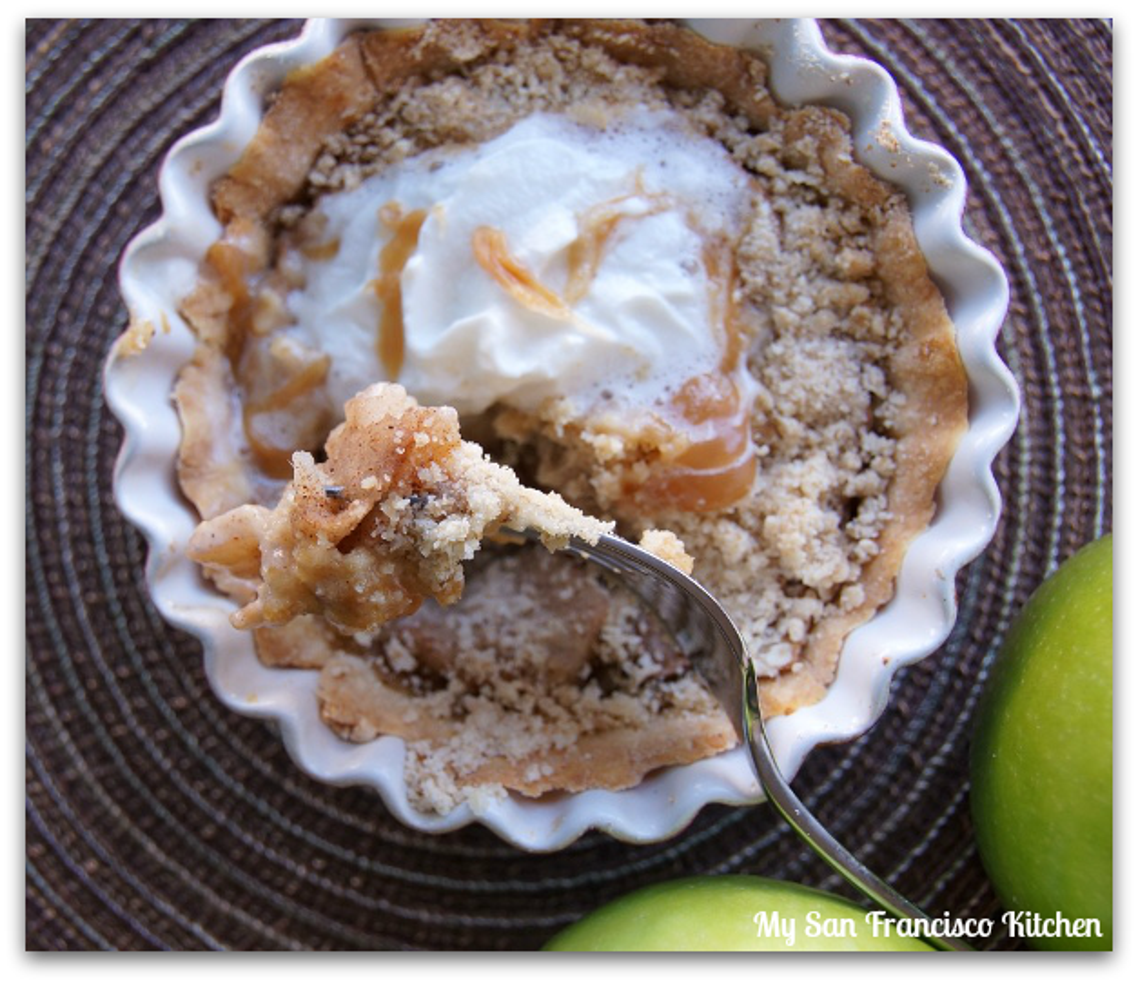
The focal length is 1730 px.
Query: Compute the depth of pixel (496, 77) in camera coordinates. Measure in cm. Number only.
Result: 24.3
Query: What's the range from the camera to the ruffled dish rim (cm)? Number only.
Result: 23.5
Query: Camera-to-silver fork range (cm)? Number only.
Result: 22.6
Query: Say the depth of the green apple @ (1051, 754). Measure in cm. Number only.
Result: 22.8
Query: Could you work out the distance between the whipped cream @ (530, 267) and the ruffled dish rim @ (663, 788) (cm)? Number only.
Result: 7.3
Query: Can you see whether pixel (334, 565) or pixel (80, 211) is farther from the camera?
Result: pixel (80, 211)
